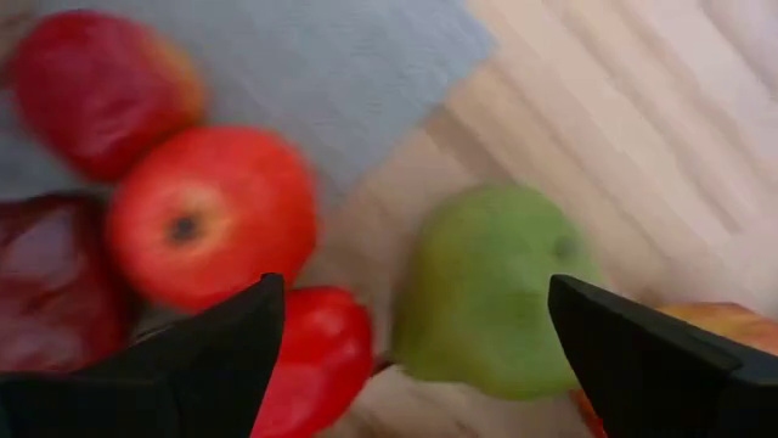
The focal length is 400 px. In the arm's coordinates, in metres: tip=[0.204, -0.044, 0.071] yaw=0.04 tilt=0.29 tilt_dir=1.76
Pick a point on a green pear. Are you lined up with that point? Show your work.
Green pear: pixel (492, 292)
Spot straight below the gripper: (418, 248)
Gap right in the picture ≈ 0.023 m
Gap up in the picture ≈ -0.007 m
Picture right, in the arm's axes = (cos(yaw), sin(yaw)) = (cos(0.04), sin(0.04)) = (0.999, 0.040)
Picture up, in the arm's axes = (-sin(yaw), cos(yaw)) = (-0.040, 0.999)
Move = gap right × picture right + gap up × picture up = 0.023 × (0.999, 0.040) + (-0.007) × (-0.040, 0.999) = (0.023, -0.006) m
Target = tip + move = (0.204, -0.044) + (0.023, -0.006) = (0.227, -0.050) m
Length of the move = √(0.023² + (-0.006)²) = 0.024 m
Lined up (within 0.02 m)? 0.024 ≥ 0.02, so no
